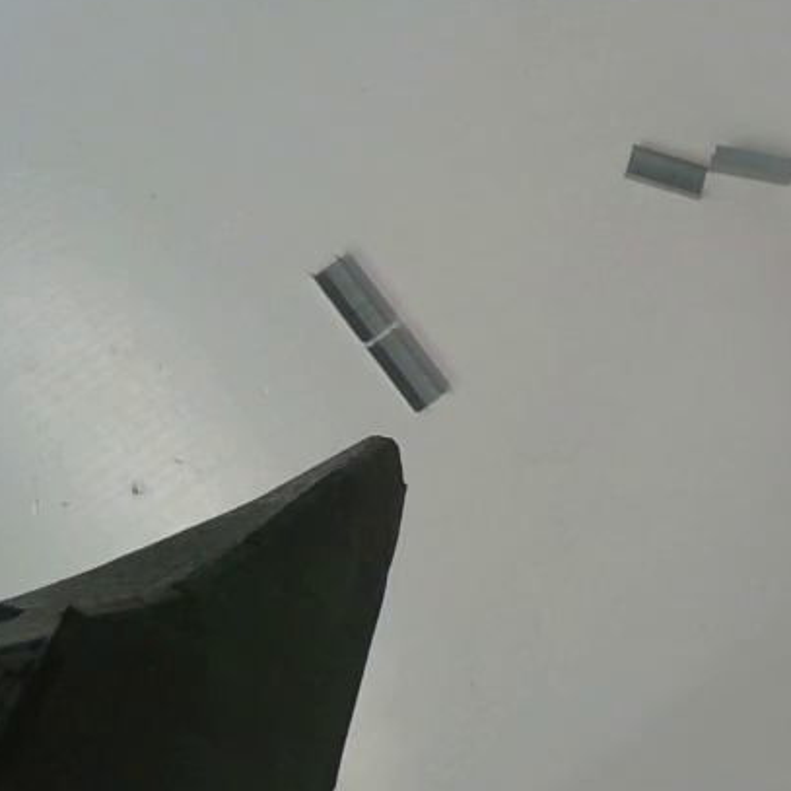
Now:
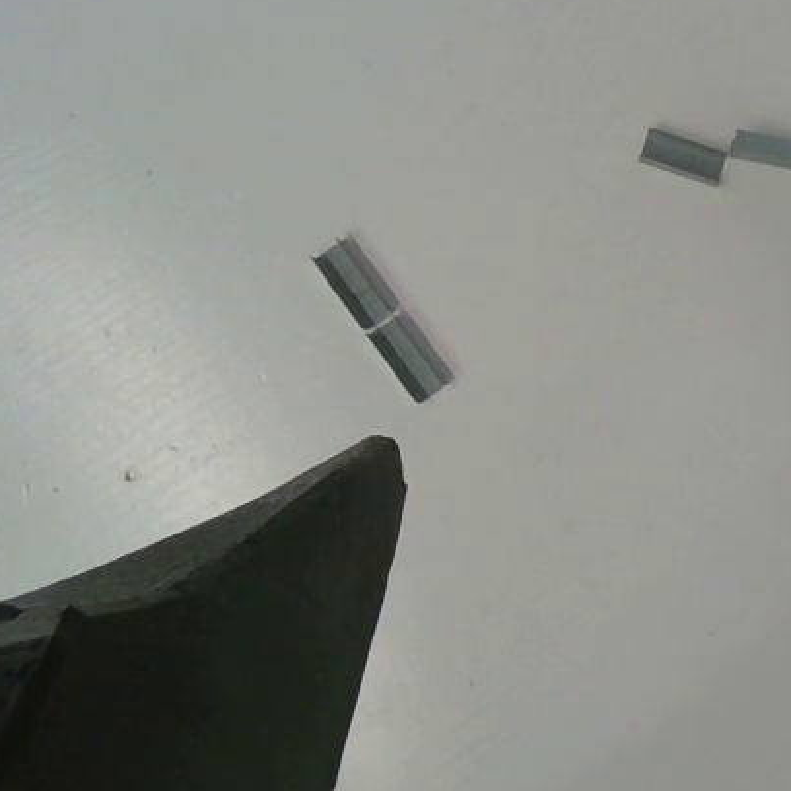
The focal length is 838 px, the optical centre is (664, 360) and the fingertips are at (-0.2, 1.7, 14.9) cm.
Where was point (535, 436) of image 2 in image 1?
[531, 441]
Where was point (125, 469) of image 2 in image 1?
[132, 482]
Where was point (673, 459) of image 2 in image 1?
[666, 461]
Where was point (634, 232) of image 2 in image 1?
[622, 244]
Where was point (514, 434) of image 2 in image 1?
[510, 440]
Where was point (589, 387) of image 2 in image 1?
[583, 393]
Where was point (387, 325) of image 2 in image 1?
[386, 338]
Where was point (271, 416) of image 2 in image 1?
[274, 428]
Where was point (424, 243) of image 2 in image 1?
[420, 259]
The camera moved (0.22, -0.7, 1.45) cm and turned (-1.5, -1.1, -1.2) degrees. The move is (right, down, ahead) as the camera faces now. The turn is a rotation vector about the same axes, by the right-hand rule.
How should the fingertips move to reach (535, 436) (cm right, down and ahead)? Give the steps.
In image 1: (531, 441)
Lens distortion: small
Corrected for the turn = (531, 441) rotated by (1.5, 1.1, 1.2) degrees = (546, 416)
Disparity in y = 416 − 436 = -20 px
Pixels from centre = 416 − 360 = 56 px
Depth = (focal length × move down − pixels from centre × move ahead) ÷ disparity = (838 × (-0.7) − 56 × 1.45) ÷ (-20) = (-586.6 − 81.2) ÷ (-20) = -667.8 ÷ (-20) = 33.4 cm
Right of the camera = (x − centre x) × depth ÷ focal length = (535 − 664) × 33.4 ÷ 838 = -5.1 cm
Down from the camera = (y − centre y) × depth ÷ focal length = (436 − 360) × 33.4 ÷ 838 = 3.0 cm
From the fingertips = (right, down, depth) − fingertips = (-5.1, 3.0, 33.4) − (-0.2, 1.7, 14.9) = (-4.9, 1.3, 18.5) cm
Is that point where the fingertips would close? no
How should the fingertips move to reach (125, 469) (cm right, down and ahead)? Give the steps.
In image 1: (132, 482)
Lens distortion: small
Corrected for the turn = (132, 482) rotated by (1.5, 1.1, 1.2) degrees = (154, 448)
Disparity in x = 154 − 125 = 29 px
Pixels from centre = 154 − 664 = -510 px
Depth = (focal length × move right − pixels from centre × move ahead) ÷ disparity = (838 × 0.22 − (-510) × 1.45) ÷ 29 = (184.36 − (-739.5)) ÷ 29 = 923.86 ÷ 29 = 31.9 cm
Right of the camera ≈ -20.8 cm
Down from the camera ≈ 4.2 cm
From the fingertips = (right, down, depth) − fingertips = (-20.8, 4.2, 31.9) − (-0.2, 1.7, 14.9) = (-20.6, 2.5, 17.0) cm
Is that point where the fingertips would close? no
